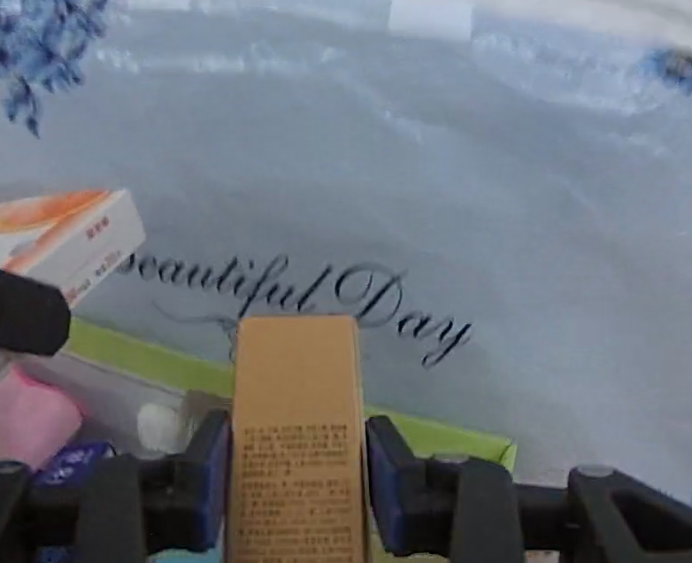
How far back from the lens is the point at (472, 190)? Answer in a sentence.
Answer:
The distance from the camera to the point at (472, 190) is 9.1 in.
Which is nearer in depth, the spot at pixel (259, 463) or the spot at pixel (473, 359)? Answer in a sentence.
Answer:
Between the spot at pixel (259, 463) and the spot at pixel (473, 359), the lens is nearest to the spot at pixel (259, 463).
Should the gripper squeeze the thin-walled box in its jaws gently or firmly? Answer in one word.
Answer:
Gently
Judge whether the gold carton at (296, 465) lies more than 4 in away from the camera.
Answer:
yes
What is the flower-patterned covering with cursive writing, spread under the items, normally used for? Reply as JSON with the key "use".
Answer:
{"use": "covering and protecting a table"}
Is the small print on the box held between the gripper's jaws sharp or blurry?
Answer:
Blurry
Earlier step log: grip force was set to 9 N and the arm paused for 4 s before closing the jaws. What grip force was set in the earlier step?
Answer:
9 N
